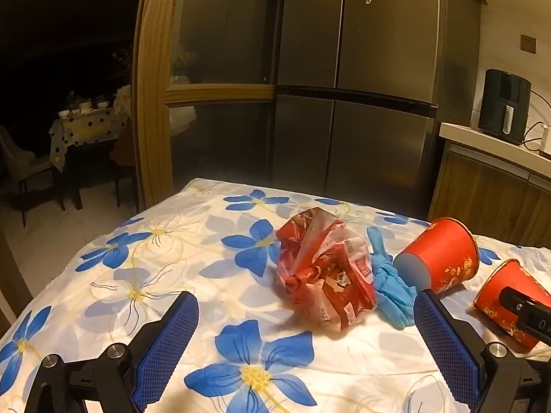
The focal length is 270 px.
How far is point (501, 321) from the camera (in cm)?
19.1
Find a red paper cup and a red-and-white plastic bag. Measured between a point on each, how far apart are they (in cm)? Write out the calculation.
Red paper cup: pixel (448, 250), depth: about 23.5 cm
Red-and-white plastic bag: pixel (325, 268), depth: about 19.6 cm
Gap in the image plane: about 12.5 cm
Depth gap = 23.5 - 19.6 = 3.9 cm
Total distance = sqrt(gap in the image plane^2 + depth gap^2) = sqrt(12.5^2 + 3.9^2) = 13.1 cm
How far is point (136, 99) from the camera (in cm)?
73.5
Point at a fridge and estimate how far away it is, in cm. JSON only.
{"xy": [373, 29], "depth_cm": 68.4}
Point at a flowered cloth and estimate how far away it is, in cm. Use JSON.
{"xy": [272, 407], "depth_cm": 13.7}
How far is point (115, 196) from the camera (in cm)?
180.8
